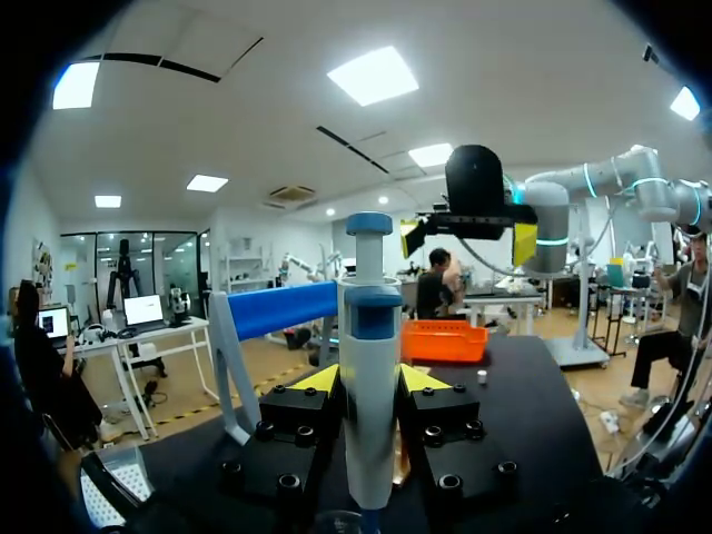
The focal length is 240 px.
the spot at 433,159 depth estimate (meters): 3.10
Euclidean the spot at 283,357–the spot at 307,350 (meters): 0.38
further back: the spot at 307,350 or the spot at 532,426: spot at 307,350
